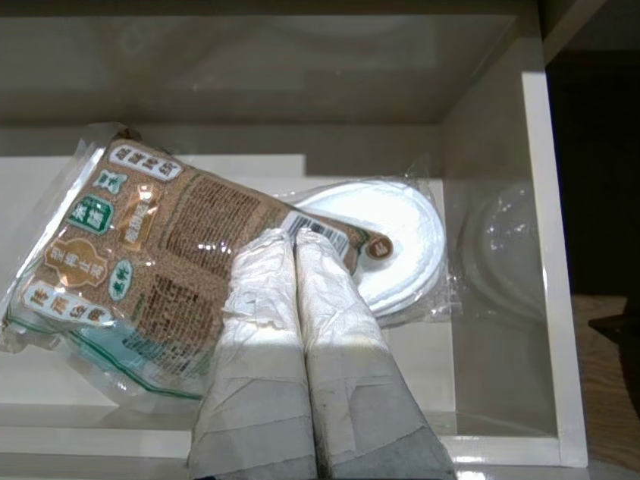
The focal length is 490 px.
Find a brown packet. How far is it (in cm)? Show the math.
Pixel: (117, 289)
Opposite edges: (152, 391), (234, 183)
Size in pixels = √((234 - 152)² + (391 - 183)²) = 224 px
Actual size ≈ 16.3 cm
Distance = focal length × actual size / size in pixels = 490 × 16.3 / 224 = 35.7 cm
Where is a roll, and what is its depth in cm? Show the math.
Pixel: (380, 205)
Opposite edges: (348, 183), (427, 293)
Size in pixels = √((427 - 348)² + (293 - 183)²) = 135 px
Actual size ≈ 10.9 cm
Distance = focal length × actual size / size in pixels = 490 × 10.9 / 135 = 39.6 cm
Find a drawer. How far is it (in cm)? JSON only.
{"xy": [302, 99], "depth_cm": 40.5}
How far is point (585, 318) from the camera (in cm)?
78.8
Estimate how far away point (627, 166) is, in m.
0.829
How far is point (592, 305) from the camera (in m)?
0.789
